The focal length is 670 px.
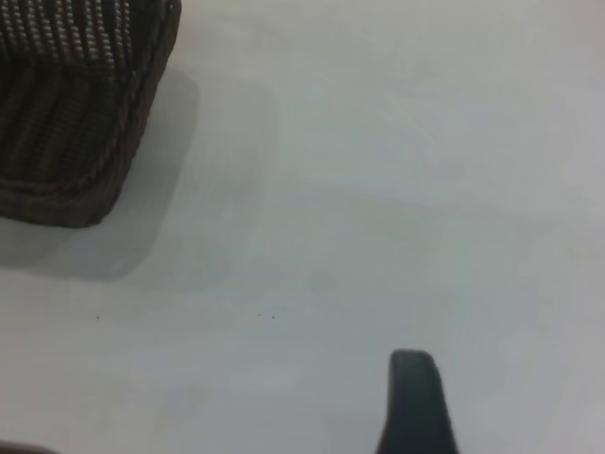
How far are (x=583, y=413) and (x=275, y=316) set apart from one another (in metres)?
0.21

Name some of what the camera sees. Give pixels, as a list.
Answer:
- basket [54,173]

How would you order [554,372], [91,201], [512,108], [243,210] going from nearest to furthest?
[91,201] < [554,372] < [243,210] < [512,108]

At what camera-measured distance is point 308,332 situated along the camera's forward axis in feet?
1.48

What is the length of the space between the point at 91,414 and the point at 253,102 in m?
0.27

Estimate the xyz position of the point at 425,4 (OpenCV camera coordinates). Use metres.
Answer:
(0.113, -0.205, 0.622)

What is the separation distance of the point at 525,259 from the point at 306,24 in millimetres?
282

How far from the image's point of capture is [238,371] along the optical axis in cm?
43.4

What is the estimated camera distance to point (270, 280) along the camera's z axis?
0.47m

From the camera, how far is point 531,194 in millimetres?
519

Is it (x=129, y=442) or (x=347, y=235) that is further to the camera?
(x=347, y=235)

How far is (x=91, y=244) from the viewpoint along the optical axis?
477 mm

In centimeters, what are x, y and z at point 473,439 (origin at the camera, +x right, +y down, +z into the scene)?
(10.7, 13.3, 41.9)

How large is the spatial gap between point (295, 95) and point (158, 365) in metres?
0.25

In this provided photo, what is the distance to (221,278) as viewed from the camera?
46.8cm

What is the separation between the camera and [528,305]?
18.50 inches

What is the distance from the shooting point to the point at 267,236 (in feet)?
1.60

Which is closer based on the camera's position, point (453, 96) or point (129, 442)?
point (129, 442)
